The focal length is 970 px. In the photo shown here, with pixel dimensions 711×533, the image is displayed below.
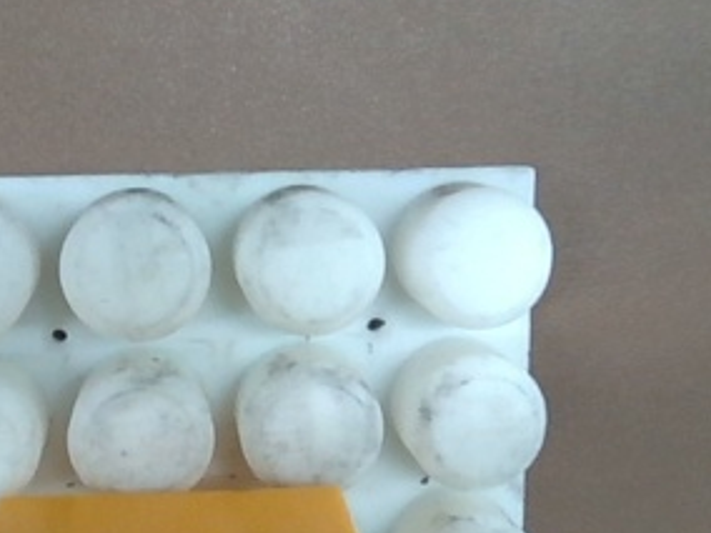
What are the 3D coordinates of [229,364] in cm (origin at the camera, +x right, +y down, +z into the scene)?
(-2.5, 1.9, 19.1)

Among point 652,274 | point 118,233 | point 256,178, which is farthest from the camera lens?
point 652,274

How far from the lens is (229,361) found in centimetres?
19.1

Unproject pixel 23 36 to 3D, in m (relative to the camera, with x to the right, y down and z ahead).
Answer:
(-0.064, -0.044, 0.180)

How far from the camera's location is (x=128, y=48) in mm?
184

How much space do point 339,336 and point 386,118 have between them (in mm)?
45

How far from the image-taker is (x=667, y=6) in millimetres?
205

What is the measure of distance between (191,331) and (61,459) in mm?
37

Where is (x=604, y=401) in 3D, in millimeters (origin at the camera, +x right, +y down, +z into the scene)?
(52, 29, 216)

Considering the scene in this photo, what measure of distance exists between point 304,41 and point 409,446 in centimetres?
8.2

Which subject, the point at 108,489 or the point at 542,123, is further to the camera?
the point at 542,123

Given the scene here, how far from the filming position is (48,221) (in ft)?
0.594

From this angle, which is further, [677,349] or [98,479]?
[677,349]

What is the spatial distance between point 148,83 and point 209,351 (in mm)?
54

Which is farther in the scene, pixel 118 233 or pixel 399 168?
pixel 399 168

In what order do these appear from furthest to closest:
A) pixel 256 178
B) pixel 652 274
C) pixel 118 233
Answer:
pixel 652 274 → pixel 256 178 → pixel 118 233

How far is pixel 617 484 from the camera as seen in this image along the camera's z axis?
0.220 m

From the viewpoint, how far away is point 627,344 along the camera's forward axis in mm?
215

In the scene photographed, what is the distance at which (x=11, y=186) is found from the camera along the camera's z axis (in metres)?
0.180

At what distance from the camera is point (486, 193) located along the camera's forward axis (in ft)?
0.596

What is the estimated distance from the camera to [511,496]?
20.7 cm

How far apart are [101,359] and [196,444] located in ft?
0.091

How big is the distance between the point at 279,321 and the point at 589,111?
0.079m
